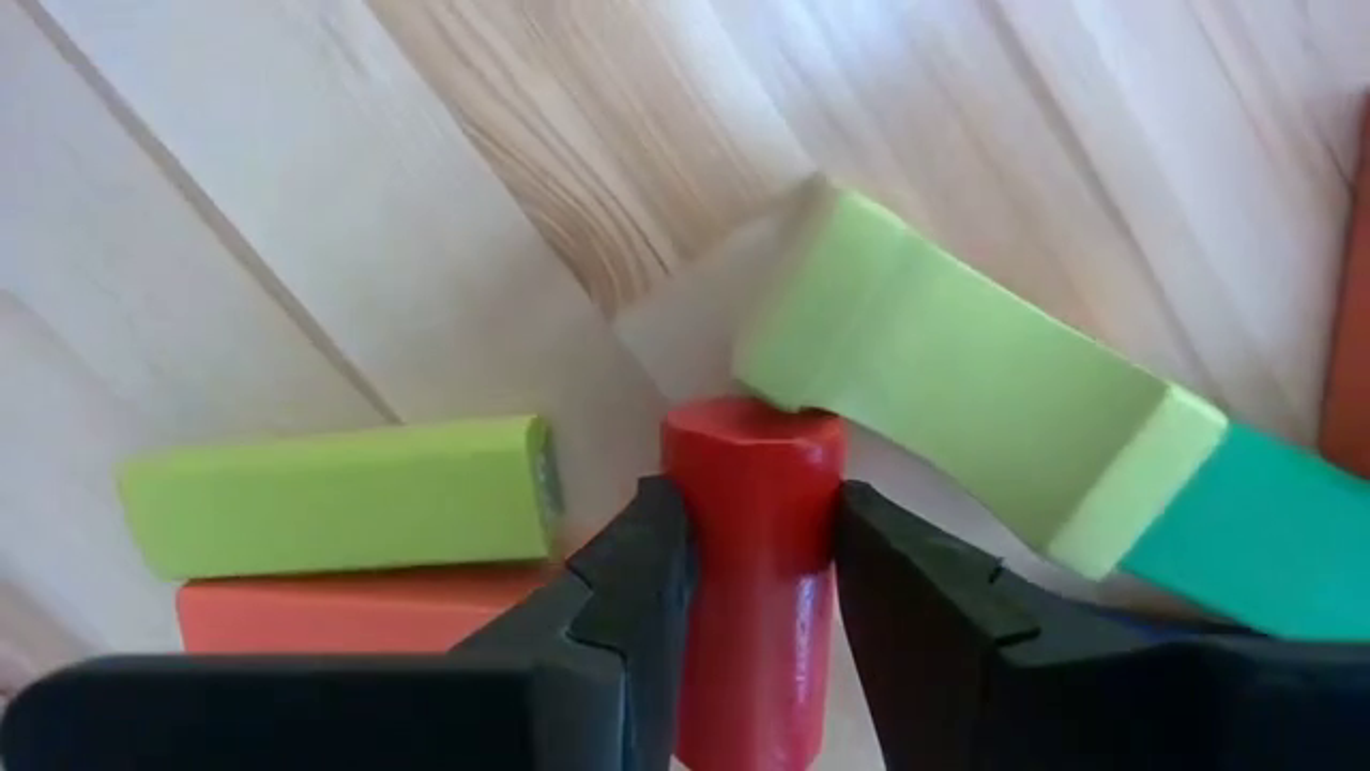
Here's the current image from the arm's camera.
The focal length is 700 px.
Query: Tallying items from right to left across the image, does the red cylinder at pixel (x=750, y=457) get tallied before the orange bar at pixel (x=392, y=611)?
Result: Yes.
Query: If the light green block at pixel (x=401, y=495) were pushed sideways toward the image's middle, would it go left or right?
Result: Right.
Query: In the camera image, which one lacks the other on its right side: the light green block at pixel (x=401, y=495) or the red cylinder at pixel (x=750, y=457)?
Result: The red cylinder.
